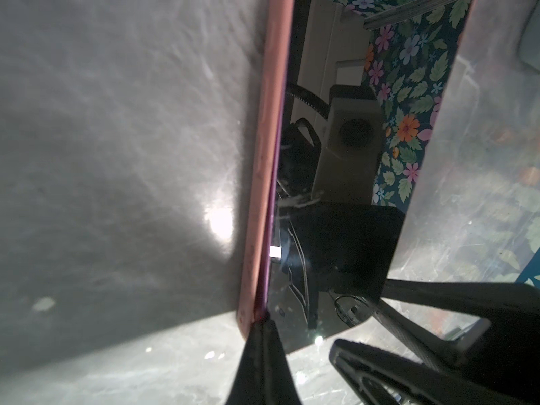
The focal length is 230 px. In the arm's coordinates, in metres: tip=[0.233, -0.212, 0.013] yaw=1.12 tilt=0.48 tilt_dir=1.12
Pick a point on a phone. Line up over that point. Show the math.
Phone: at (251, 308)
Where the gripper would land: (255, 320)
Gap right in the picture ≈ -0.005 m
Gap up in the picture ≈ 0.018 m
Picture right, in the arm's axes = (cos(yaw), sin(yaw)) = (cos(1.12), sin(1.12)) = (0.436, 0.900)
Picture up, in the arm's axes = (-sin(yaw), cos(yaw)) = (-0.900, 0.436)
Move = gap right * picture right + gap up * picture up = -0.005 * (0.436, 0.900) + 0.018 * (-0.900, 0.436) = (-0.018, 0.003) m
Goal = tip + move = (0.233, -0.212) + (-0.018, 0.003) = (0.215, -0.209) m
Distance to move = sqrt((-0.018)^2 + 0.003^2) = 0.018 m
Lined up before moving (within 0.02 m)? 0.018 < 0.02, so yes
